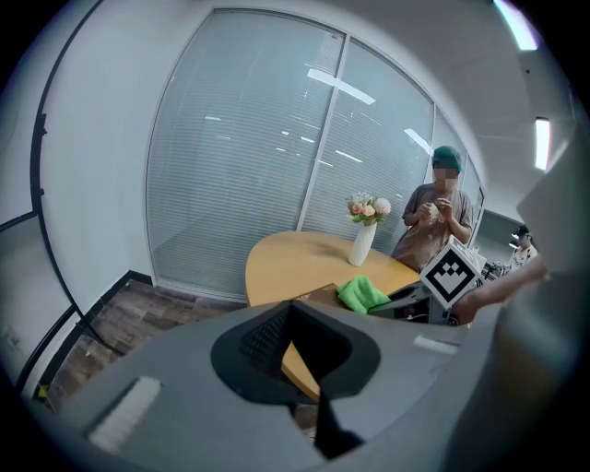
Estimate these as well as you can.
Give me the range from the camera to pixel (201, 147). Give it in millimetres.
641 millimetres
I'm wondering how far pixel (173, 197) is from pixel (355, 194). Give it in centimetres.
101.1 centimetres
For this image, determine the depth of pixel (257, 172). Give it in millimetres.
756 millimetres
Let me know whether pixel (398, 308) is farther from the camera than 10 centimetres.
yep
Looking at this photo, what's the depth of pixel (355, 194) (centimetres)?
52.7 centimetres
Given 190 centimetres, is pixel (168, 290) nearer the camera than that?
yep
